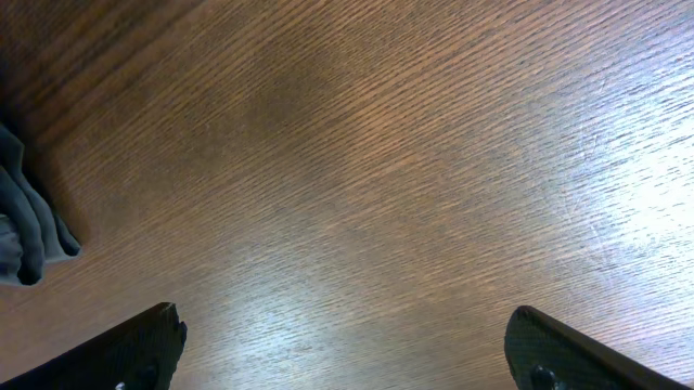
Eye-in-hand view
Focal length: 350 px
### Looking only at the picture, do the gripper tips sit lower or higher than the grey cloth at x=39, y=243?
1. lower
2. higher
1.

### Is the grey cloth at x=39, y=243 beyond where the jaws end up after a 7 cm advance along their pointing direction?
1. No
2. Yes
2.

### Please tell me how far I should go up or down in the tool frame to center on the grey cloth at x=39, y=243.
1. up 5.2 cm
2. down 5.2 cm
2.

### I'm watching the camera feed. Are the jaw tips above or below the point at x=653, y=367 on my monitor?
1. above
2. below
1.

